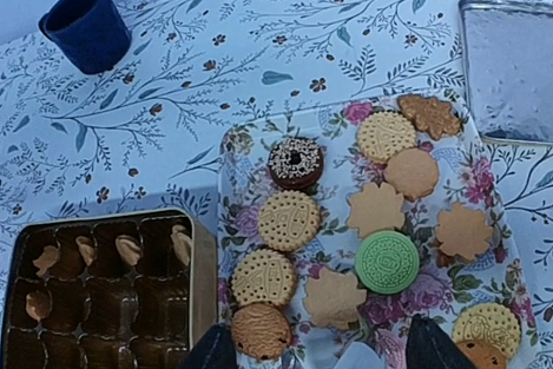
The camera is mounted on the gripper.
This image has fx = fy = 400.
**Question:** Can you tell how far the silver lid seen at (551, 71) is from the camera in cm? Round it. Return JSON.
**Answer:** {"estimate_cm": 34}

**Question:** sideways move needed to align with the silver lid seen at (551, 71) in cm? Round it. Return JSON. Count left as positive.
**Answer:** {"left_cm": -23}

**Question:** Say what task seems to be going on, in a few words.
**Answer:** Sorting or packing cookies

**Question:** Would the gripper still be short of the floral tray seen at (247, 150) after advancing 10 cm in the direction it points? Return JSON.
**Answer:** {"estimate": true}

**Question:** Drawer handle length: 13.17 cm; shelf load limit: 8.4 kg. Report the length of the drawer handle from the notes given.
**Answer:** The drawer handle is 13.17 cm long.

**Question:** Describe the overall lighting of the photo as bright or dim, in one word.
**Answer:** Dim

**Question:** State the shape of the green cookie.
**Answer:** Round, like a disc

